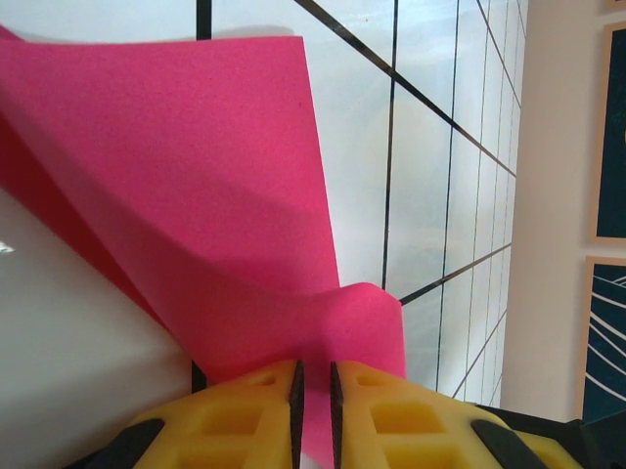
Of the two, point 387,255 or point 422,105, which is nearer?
point 387,255

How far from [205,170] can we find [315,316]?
1.78 inches

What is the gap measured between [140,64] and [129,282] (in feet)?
0.121

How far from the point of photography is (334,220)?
12.6cm

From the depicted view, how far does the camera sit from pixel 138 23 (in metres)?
0.065

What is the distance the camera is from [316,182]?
0.356 ft

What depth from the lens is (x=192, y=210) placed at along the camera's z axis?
75 mm

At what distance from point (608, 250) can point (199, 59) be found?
0.678 m

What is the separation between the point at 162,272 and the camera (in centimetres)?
7.0

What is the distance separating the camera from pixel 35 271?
0.055 metres

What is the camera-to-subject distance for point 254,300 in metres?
0.087

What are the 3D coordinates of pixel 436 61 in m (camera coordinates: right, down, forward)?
(0.068, -0.095, 0.208)

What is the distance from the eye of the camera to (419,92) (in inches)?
7.35

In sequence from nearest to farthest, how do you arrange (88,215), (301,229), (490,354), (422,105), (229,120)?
(88,215) → (229,120) → (301,229) → (422,105) → (490,354)

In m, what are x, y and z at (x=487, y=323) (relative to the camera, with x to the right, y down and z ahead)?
(0.197, 0.097, 0.429)

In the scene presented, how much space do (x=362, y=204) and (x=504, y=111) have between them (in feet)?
1.218

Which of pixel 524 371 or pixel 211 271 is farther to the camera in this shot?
pixel 524 371
